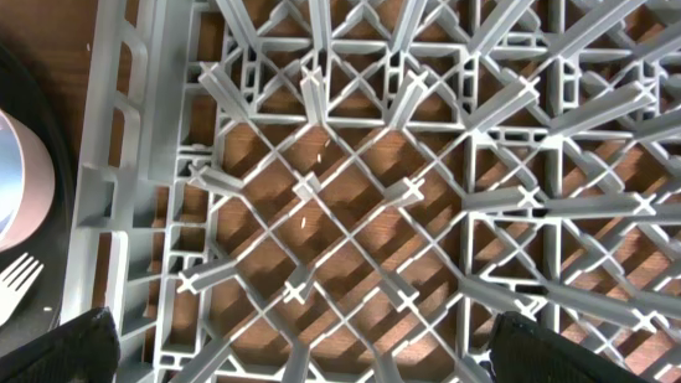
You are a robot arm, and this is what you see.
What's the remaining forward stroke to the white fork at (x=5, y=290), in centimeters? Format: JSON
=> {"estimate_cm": 16.5}
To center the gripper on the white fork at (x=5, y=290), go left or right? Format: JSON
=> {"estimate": "left"}
